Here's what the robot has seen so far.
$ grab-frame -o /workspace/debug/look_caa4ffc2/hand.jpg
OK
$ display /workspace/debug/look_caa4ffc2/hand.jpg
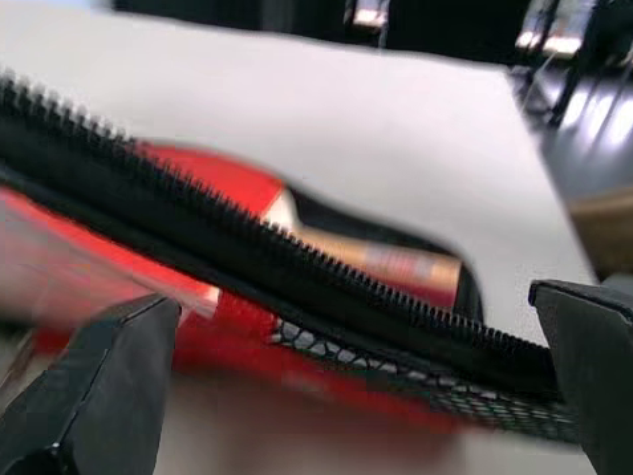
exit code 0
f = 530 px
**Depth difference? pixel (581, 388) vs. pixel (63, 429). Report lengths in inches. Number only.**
1.2

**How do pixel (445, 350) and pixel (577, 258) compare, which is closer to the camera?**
pixel (445, 350)

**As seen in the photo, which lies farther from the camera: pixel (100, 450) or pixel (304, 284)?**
pixel (304, 284)

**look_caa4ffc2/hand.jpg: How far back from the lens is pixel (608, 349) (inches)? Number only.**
3.2

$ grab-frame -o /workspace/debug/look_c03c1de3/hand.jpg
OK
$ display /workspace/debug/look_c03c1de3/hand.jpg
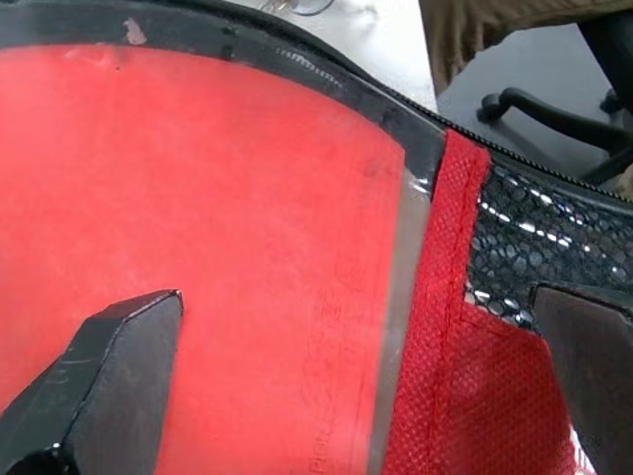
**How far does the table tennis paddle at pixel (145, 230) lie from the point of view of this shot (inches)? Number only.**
4.7

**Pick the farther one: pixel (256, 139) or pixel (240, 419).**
pixel (256, 139)

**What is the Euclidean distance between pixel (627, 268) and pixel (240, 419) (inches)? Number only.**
3.7

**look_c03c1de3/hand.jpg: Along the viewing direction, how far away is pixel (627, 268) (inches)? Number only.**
4.9

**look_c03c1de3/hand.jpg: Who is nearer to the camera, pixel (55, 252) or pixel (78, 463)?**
pixel (78, 463)

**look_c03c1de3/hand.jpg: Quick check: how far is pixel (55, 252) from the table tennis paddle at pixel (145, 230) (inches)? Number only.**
0.8

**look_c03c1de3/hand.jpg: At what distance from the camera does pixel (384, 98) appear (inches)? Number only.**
6.3

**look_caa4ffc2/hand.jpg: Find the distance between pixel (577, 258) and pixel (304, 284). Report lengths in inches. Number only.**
9.0

